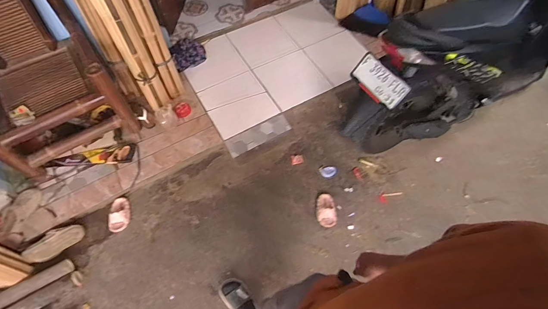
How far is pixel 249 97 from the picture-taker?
195.2 cm

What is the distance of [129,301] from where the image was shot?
144.2cm

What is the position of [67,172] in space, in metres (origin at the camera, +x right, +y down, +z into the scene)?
(-1.189, 0.106, 1.736)

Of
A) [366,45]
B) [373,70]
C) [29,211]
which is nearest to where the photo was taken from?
[373,70]

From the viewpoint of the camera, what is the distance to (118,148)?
5.921ft

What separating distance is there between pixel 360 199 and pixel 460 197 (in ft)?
1.819

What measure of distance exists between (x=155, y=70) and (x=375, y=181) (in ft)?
4.732

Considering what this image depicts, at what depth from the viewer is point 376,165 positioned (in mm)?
1834

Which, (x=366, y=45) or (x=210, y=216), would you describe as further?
(x=366, y=45)

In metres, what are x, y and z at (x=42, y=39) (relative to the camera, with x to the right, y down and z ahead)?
(-1.276, -0.632, 1.655)

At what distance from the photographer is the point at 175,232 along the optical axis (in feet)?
5.276

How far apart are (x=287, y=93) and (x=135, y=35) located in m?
0.997

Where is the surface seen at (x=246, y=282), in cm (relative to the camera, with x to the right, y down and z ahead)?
(-13.7, 63.7, 150.6)

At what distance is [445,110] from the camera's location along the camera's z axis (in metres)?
1.681

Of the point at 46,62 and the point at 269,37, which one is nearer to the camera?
the point at 46,62

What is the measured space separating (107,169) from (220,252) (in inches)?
32.77

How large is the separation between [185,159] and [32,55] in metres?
1.004

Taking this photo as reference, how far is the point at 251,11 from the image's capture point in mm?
2355

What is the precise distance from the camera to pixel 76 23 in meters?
1.599

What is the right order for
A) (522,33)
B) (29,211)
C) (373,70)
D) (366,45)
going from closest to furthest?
(373,70) < (29,211) < (522,33) < (366,45)

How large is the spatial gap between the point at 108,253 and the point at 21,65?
113.5 cm

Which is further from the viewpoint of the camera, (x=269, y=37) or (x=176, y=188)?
(x=269, y=37)

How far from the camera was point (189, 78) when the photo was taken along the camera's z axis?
2.169 metres
